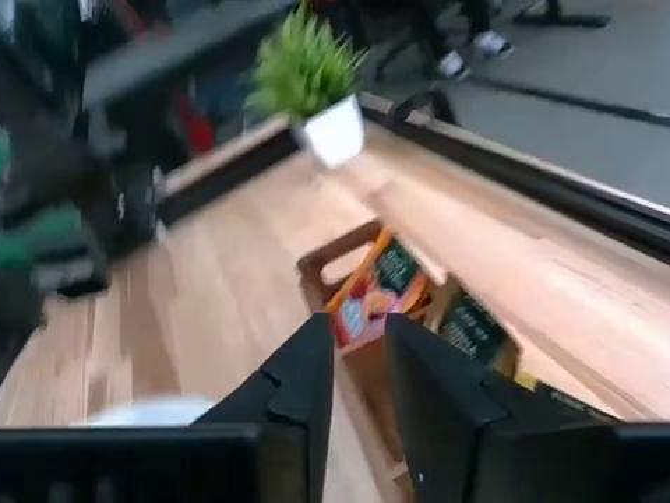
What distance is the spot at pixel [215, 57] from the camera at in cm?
84.9cm
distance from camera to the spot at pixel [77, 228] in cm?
24.7cm
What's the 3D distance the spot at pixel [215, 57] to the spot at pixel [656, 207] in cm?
78.0cm
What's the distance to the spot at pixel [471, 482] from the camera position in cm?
6.1cm
